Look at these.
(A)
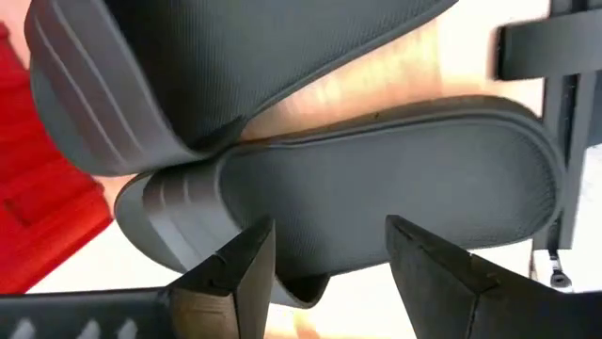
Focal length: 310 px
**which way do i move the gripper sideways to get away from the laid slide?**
Left

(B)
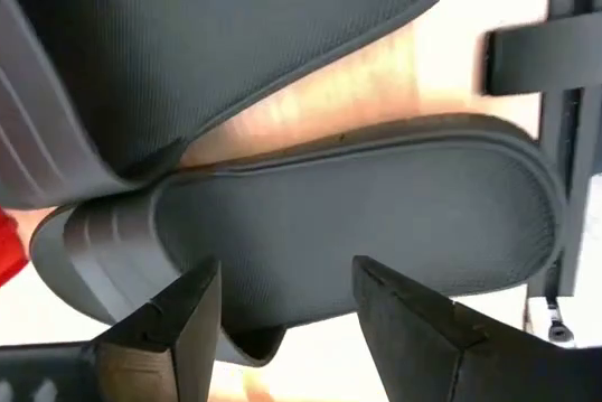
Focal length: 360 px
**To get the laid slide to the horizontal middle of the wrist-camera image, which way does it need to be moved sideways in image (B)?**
Left

